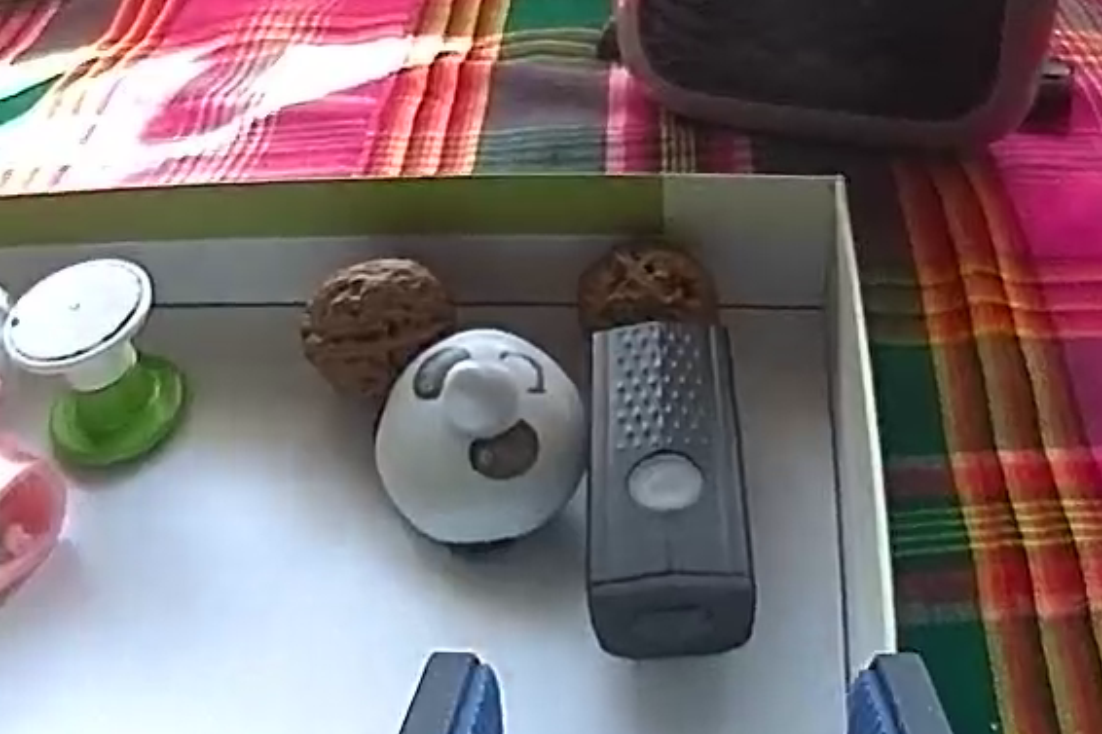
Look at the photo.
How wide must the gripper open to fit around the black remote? 26 mm wide.
